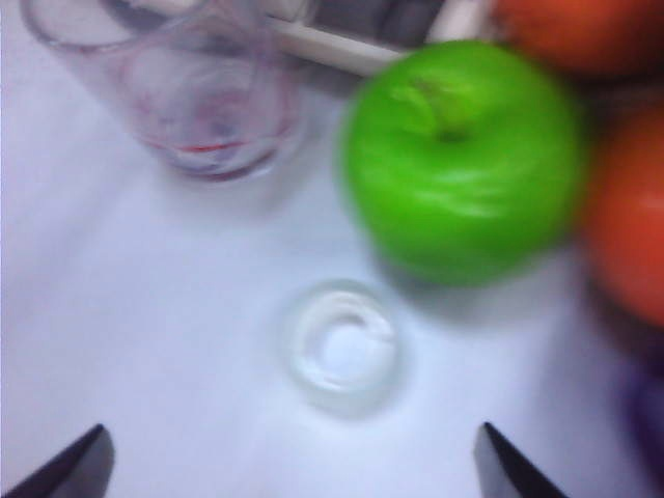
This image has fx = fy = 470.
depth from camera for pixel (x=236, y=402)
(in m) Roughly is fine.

Close to 0.19 meters.

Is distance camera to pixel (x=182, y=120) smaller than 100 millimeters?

no

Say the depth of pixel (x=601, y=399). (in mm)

Roughly 164 millimeters.

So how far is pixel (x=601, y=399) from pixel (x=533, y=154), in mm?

It's about 93 millimeters.

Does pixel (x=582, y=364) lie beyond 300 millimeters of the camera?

no

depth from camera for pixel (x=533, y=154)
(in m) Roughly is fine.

Roughly 0.13 meters from the viewpoint.

